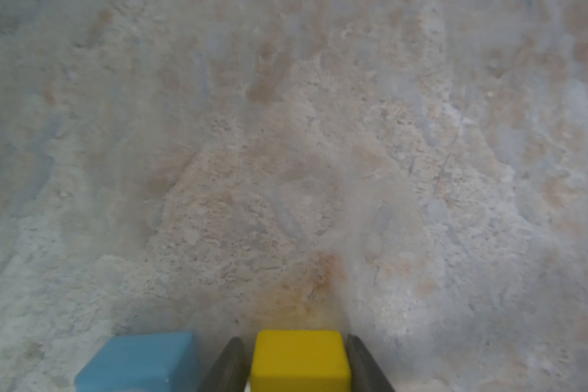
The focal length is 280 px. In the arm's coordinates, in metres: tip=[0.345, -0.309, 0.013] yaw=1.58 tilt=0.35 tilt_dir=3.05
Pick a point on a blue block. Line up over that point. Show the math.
Blue block: pixel (138, 381)
Going straight down, the gripper lands at: (299, 343)
Error right in the image: about -0.045 m
Error up in the image: about 0.001 m
Image right, in the arm's axes = (cos(yaw), sin(yaw)) = (cos(1.58), sin(1.58)) = (-0.009, 1.000)
Image up, in the arm's axes = (-sin(yaw), cos(yaw)) = (-1.000, -0.009)
Move = error right * image right + error up * image up = -0.045 * (-0.009, 1.000) + 0.001 * (-1.000, -0.009) = (-0.001, -0.045) m
Target = tip + move = (0.345, -0.309) + (-0.001, -0.045) = (0.344, -0.354) m
Distance to move = sqrt((-0.001)^2 + (-0.045)^2) = 0.045 m
Lined up before moving (within 0.02 m)? 0.045 >= 0.02, so no
